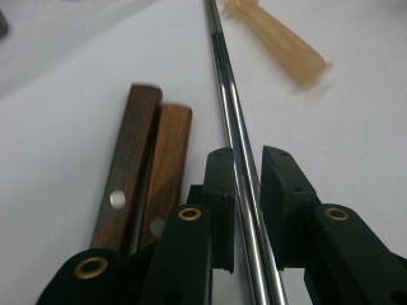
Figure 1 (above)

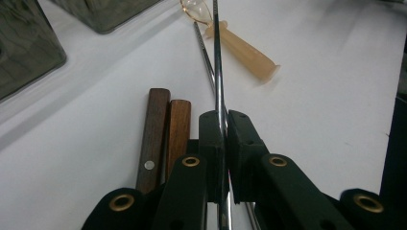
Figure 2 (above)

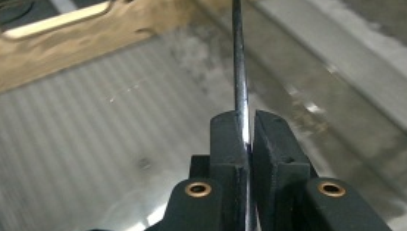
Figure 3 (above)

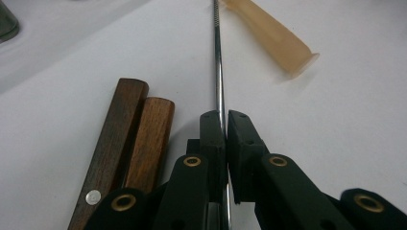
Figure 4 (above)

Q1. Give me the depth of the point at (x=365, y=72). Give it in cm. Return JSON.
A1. {"estimate_cm": 14.1}

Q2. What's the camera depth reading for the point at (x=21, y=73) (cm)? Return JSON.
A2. {"estimate_cm": 11.6}

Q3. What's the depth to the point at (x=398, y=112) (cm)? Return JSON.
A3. {"estimate_cm": 12.9}

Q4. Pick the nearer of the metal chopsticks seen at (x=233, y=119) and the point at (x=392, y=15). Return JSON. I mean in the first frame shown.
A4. {"estimate": "metal chopsticks seen at (x=233, y=119)"}

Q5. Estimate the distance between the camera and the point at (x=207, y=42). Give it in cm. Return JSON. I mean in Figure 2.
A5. {"estimate_cm": 20.7}

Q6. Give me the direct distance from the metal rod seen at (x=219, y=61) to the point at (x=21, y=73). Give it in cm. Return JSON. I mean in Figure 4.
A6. {"estimate_cm": 11.4}

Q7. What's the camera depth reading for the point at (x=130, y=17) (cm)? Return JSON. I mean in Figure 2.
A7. {"estimate_cm": 20.4}

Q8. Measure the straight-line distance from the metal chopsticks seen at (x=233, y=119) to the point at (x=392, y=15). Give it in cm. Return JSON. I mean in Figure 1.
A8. {"estimate_cm": 17.6}

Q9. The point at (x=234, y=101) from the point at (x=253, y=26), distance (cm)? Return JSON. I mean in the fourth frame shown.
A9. {"estimate_cm": 5.4}

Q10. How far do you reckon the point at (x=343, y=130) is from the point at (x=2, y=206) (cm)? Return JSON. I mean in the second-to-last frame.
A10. {"estimate_cm": 19.5}

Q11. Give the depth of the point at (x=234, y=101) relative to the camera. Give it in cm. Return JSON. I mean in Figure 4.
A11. {"estimate_cm": 12.1}

